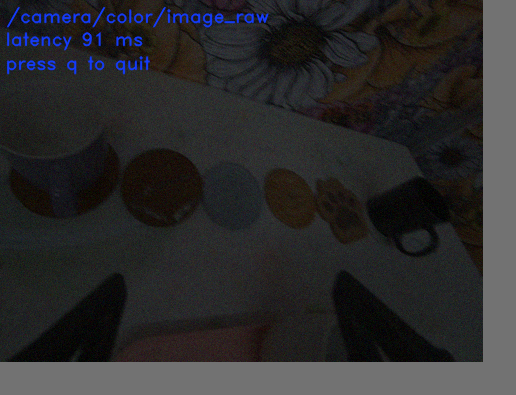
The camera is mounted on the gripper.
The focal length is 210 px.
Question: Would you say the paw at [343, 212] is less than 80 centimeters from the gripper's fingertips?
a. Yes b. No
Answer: a

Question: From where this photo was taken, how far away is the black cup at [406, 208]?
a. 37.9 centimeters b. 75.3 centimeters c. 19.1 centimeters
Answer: a

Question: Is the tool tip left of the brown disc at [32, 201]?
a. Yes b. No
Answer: b

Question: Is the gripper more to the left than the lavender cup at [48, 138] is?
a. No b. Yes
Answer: a

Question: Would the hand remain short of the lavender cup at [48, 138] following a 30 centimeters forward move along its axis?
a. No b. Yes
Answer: a

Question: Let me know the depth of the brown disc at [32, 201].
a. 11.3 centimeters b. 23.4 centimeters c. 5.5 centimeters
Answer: b

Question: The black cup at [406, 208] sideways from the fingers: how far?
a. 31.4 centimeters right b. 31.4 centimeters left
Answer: a

